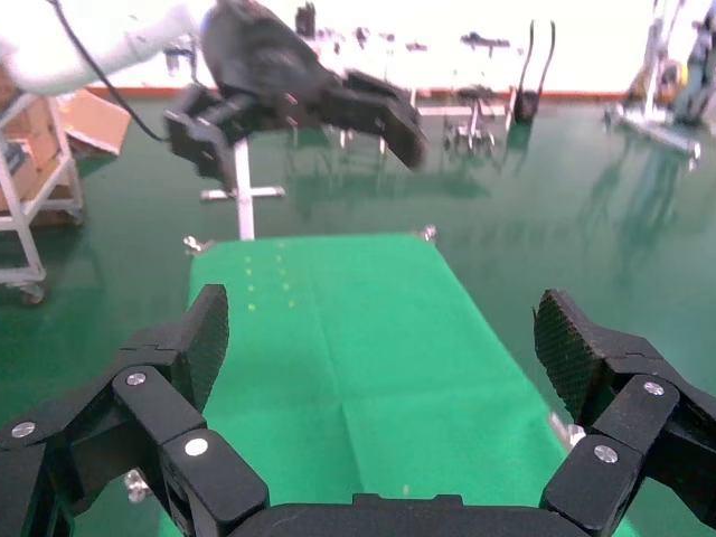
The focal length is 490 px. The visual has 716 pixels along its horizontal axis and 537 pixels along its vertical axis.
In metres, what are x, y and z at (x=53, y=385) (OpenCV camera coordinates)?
(-0.855, 0.328, 1.348)

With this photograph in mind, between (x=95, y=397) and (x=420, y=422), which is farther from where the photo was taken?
(x=420, y=422)

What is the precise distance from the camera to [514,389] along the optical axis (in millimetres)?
815

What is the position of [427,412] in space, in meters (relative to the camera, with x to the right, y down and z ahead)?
(0.113, 0.232, 0.784)

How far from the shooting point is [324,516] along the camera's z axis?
68mm

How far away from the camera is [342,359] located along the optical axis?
0.89 metres

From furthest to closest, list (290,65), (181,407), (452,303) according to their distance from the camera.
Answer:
1. (452,303)
2. (290,65)
3. (181,407)

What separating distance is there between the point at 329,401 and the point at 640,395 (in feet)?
2.44

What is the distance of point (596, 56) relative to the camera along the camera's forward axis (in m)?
3.71

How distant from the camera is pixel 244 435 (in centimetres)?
75.6

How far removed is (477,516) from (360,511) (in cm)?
1.6

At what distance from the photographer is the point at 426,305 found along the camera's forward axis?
39.87 inches

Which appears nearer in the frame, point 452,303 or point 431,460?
point 431,460

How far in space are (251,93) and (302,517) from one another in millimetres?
340

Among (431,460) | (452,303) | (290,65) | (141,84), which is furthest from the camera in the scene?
(141,84)

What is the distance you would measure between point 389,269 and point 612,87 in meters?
3.62

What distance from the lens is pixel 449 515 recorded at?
0.07m

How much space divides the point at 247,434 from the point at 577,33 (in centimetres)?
391.0

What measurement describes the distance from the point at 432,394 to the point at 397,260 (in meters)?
0.41

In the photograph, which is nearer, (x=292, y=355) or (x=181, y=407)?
(x=181, y=407)

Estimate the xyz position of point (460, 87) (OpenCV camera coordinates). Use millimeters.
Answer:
(687, -1213, 3286)

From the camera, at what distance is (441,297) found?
1.03 metres

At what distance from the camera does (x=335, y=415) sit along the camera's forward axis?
2.572 feet
